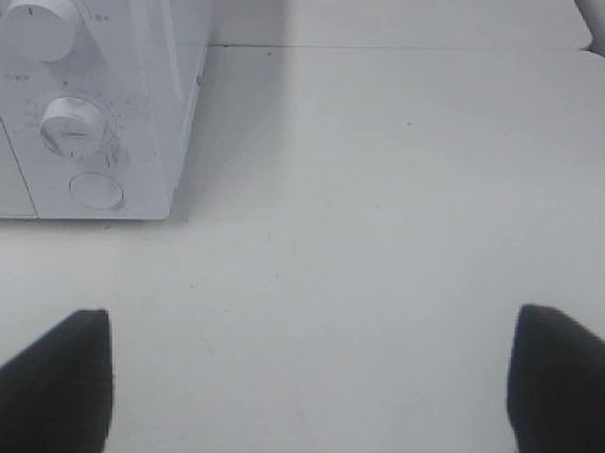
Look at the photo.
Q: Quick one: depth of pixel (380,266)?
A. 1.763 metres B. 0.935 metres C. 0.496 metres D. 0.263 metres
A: C
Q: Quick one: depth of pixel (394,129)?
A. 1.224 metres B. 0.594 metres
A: B
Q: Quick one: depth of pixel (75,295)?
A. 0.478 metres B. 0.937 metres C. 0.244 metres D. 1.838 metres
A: A
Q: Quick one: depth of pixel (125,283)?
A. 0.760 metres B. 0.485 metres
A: B
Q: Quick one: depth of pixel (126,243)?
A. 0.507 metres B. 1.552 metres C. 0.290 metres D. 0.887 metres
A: A
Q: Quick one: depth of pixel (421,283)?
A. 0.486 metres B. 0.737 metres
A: A
